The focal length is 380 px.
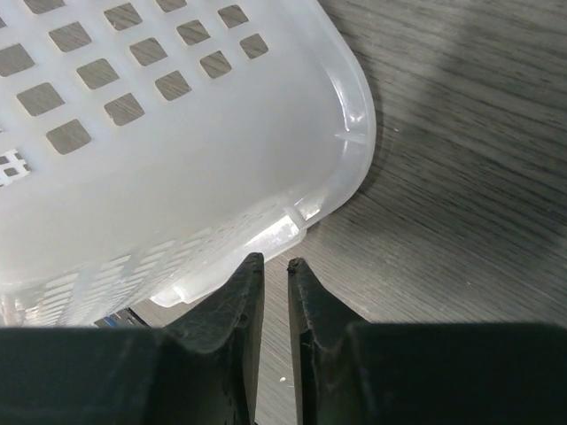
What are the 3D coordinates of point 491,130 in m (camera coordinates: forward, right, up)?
(0.099, 0.054, 0.021)

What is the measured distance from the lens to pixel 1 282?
7.9 cm

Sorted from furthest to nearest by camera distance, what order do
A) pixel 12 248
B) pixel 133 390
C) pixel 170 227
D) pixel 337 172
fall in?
pixel 337 172
pixel 170 227
pixel 12 248
pixel 133 390

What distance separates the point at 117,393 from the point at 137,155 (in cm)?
7.0

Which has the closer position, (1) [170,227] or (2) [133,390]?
(2) [133,390]

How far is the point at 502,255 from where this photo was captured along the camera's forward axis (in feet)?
0.372

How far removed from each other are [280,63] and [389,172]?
1.88 inches

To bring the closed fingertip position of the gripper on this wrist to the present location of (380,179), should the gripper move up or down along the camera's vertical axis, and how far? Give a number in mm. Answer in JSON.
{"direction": "up", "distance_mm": 31}

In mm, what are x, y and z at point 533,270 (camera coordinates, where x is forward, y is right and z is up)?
(110, 72, -17)

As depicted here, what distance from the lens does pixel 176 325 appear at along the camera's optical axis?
0.080 metres

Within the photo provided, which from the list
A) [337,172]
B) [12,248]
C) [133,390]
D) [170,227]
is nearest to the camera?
[133,390]

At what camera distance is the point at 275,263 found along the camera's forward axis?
7.24 inches

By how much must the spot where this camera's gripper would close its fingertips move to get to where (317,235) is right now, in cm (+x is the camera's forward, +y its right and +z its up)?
(0.8, 1.7, 1.1)

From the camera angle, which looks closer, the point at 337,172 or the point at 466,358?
the point at 466,358

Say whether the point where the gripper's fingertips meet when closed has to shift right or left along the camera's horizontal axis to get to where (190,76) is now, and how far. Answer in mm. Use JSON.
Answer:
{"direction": "left", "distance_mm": 21}

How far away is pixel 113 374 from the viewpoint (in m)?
0.032

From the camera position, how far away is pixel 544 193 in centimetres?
9.8

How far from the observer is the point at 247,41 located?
10.7 cm

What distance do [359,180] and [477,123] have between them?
0.039m

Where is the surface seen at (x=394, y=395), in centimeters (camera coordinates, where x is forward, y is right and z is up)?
(3.1, 0.9, -1.5)

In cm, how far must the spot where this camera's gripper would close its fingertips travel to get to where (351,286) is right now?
3.5

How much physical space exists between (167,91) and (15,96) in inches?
1.30

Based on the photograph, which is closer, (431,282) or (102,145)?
(102,145)

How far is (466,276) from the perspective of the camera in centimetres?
12.4

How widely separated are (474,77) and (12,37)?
110 millimetres

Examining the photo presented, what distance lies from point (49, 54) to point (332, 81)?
7.4 centimetres

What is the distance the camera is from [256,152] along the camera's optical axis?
106mm
